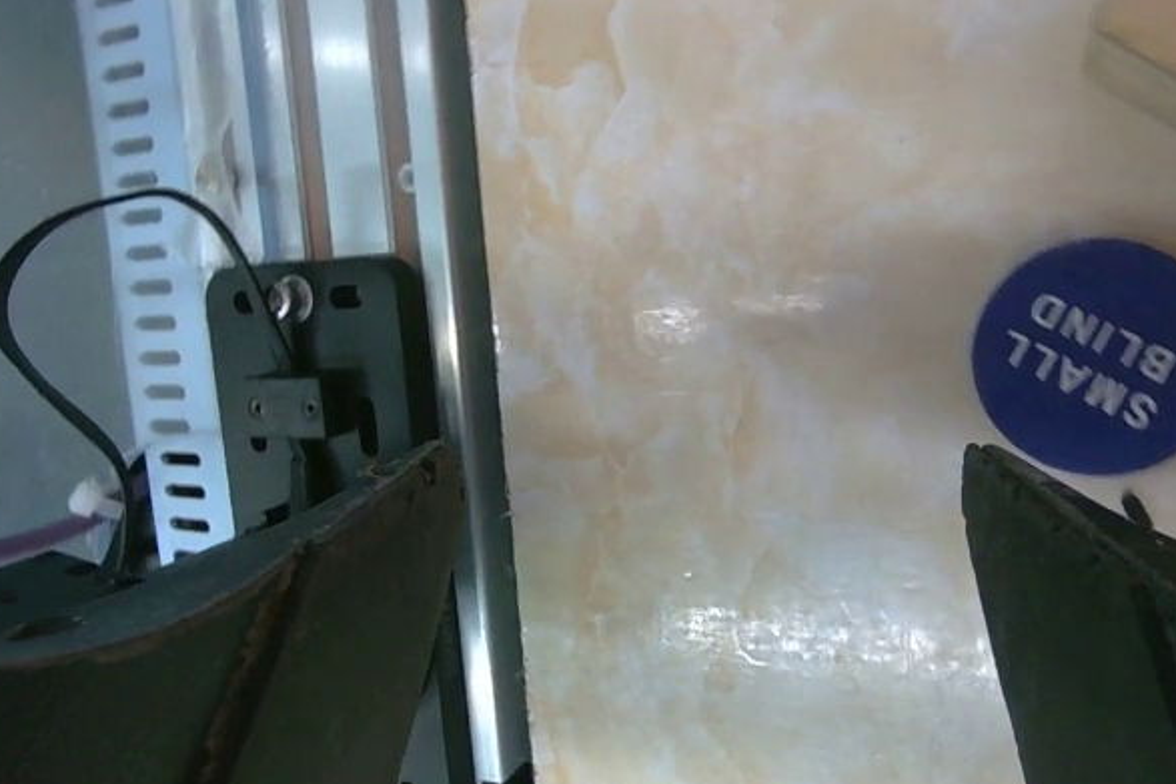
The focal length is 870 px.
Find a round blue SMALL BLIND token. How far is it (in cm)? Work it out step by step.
Location: (1100, 351)
Opposite edges: (1101, 239), (1101, 474)
Span in the image = 474 - 239 = 235 px
Real span ~ 4.7 cm
Distance from the camera = focal length * real span / span in the image = 870 * 4.7 / 235 = 17.4 cm
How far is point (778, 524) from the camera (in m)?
0.20
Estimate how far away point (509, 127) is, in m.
0.22
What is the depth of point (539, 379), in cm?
22.4
